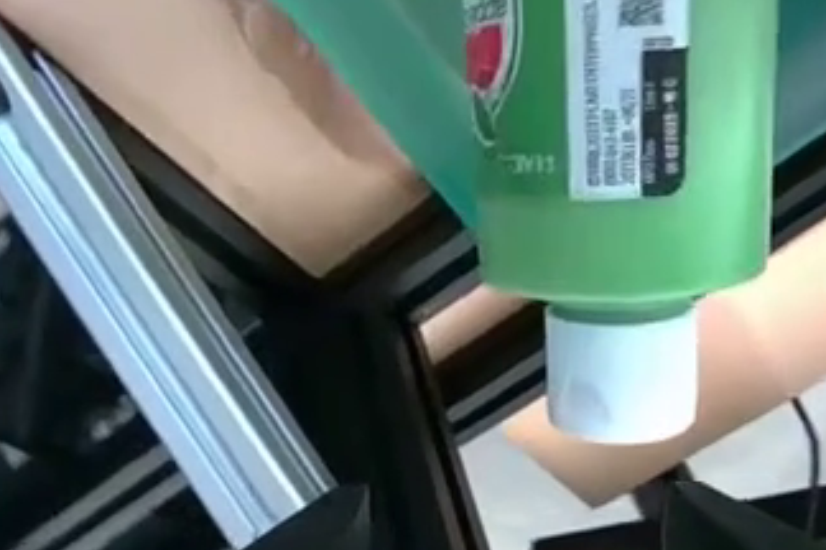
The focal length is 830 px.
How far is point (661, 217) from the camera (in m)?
0.13
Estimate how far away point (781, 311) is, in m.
0.30
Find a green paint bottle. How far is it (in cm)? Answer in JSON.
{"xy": [623, 19], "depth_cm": 12.1}
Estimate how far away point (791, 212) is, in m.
0.24
